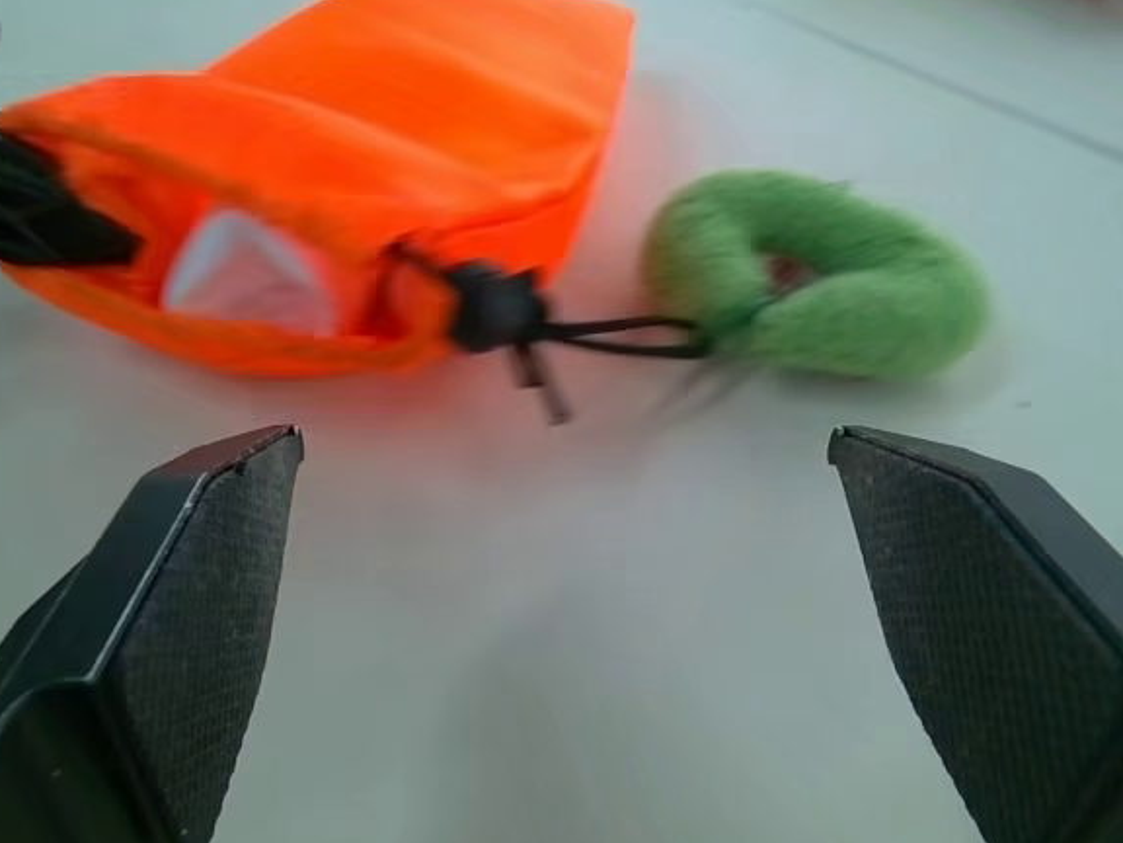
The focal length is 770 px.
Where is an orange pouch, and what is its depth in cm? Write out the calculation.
Position in the image: (429, 110)
Edge pixels: (40, 294), (619, 95)
Size in the image = sqrt((619 - 40)^2 + (294 - 95)^2) = 612 px
Physical size: about 15.7 cm
Distance = focal length * physical size / size in the image = 770 * 15.7 / 612 = 19.8 cm
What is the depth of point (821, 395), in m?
0.166
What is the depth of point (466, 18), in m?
0.228
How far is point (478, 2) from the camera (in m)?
0.235
